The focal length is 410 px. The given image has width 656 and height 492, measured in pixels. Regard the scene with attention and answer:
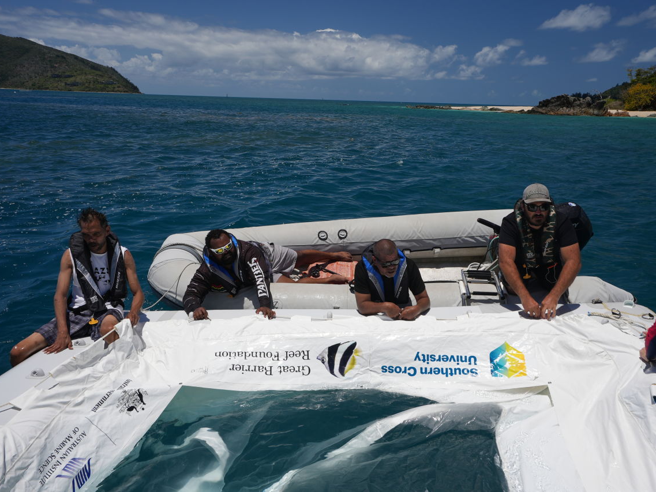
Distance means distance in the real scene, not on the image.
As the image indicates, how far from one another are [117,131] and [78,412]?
22491 mm

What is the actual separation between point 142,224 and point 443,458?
23.9 ft

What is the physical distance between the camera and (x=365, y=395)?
3021 millimetres

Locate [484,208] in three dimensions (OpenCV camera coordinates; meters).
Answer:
(3.55, -0.85, 9.14)

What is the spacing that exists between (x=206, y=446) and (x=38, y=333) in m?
1.62

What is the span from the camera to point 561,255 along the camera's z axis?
3.24m

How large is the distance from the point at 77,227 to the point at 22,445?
20.6ft

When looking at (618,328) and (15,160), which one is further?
(15,160)

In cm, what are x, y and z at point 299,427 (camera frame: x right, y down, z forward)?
(-19, 124, 281)

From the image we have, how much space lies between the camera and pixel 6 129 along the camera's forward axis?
64.3 ft

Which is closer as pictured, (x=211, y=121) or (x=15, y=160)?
(x=15, y=160)

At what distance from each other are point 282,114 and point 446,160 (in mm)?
33166

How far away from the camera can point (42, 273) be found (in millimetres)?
6121

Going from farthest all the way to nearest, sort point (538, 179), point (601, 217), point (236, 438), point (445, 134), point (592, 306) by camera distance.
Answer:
point (445, 134)
point (538, 179)
point (601, 217)
point (592, 306)
point (236, 438)

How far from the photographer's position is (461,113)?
222ft

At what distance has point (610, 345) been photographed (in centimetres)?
278

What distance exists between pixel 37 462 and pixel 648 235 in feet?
31.1

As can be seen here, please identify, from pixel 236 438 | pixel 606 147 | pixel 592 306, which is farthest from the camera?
pixel 606 147

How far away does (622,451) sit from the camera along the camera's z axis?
2209 millimetres

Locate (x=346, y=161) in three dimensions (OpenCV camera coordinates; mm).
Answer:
(692, -3109, 14976)

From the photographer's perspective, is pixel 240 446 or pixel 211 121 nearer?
pixel 240 446

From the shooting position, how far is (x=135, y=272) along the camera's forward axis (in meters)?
3.35

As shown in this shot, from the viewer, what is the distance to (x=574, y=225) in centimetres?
356
